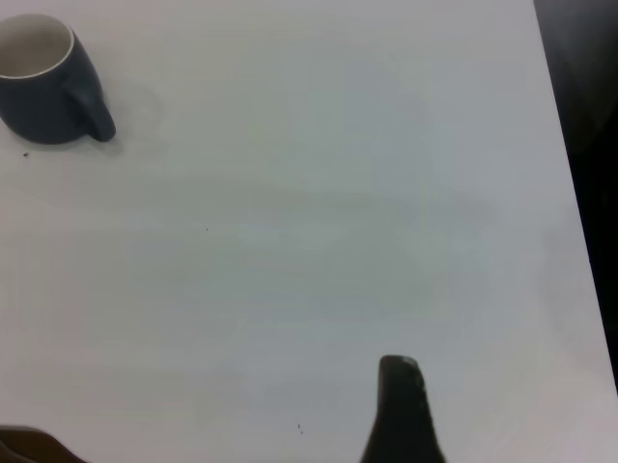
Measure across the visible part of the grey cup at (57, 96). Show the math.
Actual span ≈ 11.1 cm
Opposite edges: (57, 19), (57, 144)
Span in pixels = 144 - 19 = 125 px
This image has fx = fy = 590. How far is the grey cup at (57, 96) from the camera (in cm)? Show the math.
Distance = focal length · actual span / span in pixels = 590 · 11.1 / 125 = 52.4 cm
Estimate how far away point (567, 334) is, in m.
0.50
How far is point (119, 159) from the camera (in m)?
0.56
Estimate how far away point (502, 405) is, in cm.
46.7
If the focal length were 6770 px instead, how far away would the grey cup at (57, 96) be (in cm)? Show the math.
Distance = focal length · actual span / span in pixels = 6770 · 11.1 / 125 = 601.2 cm
